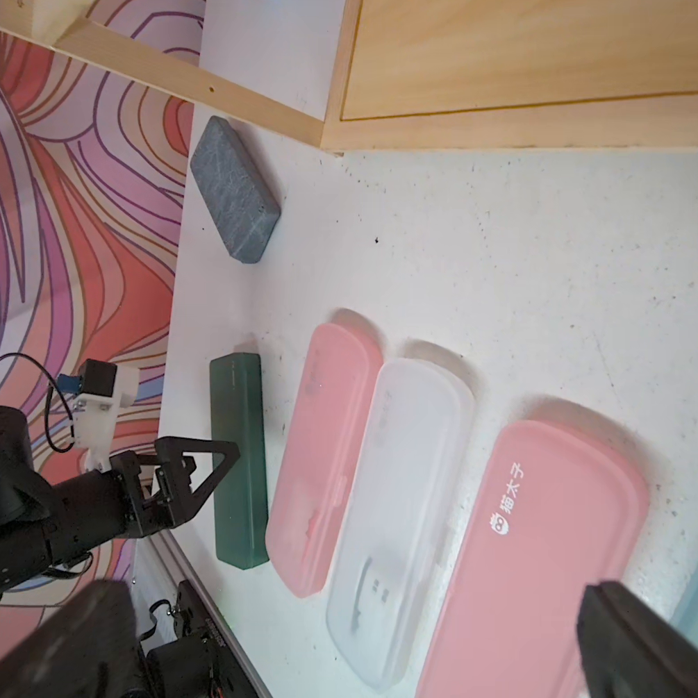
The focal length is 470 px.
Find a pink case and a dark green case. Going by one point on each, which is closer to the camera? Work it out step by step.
Pink case: pixel (341, 368), depth ~ 37.4 cm
Dark green case: pixel (235, 371), depth ~ 47.8 cm
Depths: 37.4 < 47.8
Closer: pink case
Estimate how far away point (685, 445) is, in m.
0.206
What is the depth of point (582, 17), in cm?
22.2
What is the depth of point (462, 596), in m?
0.274
